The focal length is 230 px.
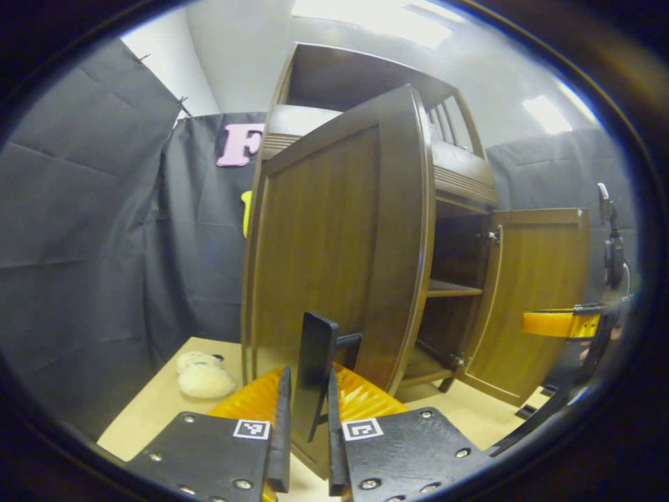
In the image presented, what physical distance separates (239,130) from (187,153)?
108mm

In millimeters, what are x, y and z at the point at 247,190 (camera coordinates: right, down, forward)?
(-138, -112, 327)

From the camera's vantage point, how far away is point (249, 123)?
0.332 metres

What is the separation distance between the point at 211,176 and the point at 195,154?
0.070m

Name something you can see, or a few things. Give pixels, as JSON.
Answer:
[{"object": "light table", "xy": [154, 411]}]

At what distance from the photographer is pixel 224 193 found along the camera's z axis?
0.317 m

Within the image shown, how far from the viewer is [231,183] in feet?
1.052

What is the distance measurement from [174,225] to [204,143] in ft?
0.606

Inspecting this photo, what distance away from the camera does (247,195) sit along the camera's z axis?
0.324 meters

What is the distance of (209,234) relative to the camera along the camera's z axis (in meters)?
0.307

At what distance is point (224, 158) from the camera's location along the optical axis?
1.052 ft

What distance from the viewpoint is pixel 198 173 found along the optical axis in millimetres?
306

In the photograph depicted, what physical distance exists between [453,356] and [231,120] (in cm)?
51.8

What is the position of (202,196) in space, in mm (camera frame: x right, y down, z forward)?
(-211, -104, 306)

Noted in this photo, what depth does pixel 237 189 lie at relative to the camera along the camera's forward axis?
1.058 ft
